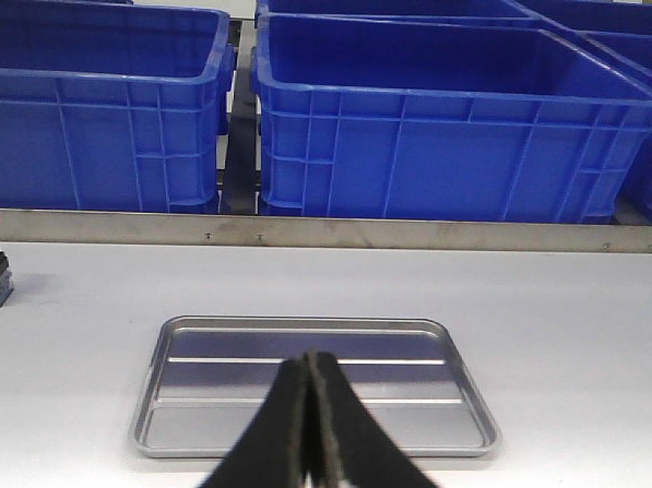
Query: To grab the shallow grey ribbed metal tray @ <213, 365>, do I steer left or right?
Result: Left
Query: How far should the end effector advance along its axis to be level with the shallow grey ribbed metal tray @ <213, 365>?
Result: 25.3 cm
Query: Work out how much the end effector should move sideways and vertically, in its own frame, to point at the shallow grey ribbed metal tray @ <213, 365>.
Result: 7.0 cm left, 15.4 cm down
